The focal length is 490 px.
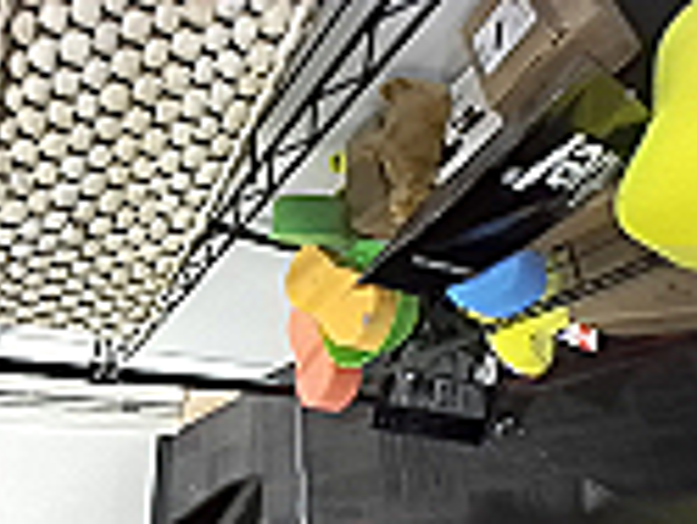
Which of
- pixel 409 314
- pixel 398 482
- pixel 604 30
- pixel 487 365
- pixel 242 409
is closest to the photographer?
pixel 604 30

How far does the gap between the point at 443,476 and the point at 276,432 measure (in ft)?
3.412

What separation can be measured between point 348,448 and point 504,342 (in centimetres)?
102.8

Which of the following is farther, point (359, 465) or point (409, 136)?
point (359, 465)

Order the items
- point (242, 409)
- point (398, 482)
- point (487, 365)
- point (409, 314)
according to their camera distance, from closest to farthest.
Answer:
point (409, 314) < point (487, 365) < point (398, 482) < point (242, 409)

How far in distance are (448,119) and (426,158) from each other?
2.70 inches

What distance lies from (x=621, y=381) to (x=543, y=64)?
2.742 ft

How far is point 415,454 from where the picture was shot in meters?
1.509

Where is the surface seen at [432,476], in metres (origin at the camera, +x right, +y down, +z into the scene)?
(0.247, 0.634, 1.434)

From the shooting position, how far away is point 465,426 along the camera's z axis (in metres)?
1.042

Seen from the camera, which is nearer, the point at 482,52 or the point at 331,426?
the point at 482,52

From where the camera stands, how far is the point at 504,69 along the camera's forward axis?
0.524 meters

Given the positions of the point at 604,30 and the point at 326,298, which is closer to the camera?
the point at 604,30

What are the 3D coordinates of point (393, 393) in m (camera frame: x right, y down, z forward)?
(0.092, 0.272, 1.010)

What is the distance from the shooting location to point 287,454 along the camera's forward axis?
211.4 centimetres

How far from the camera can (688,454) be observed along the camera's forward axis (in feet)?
3.077

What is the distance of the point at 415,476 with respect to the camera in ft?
4.884

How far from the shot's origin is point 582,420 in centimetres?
111.2

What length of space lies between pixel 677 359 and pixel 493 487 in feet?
1.820

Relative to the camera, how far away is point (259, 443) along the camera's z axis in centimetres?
233.9

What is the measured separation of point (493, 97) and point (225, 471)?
255.3cm

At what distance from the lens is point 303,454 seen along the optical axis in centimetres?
200.8

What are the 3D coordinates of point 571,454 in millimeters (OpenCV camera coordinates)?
(510, 441, 1118)
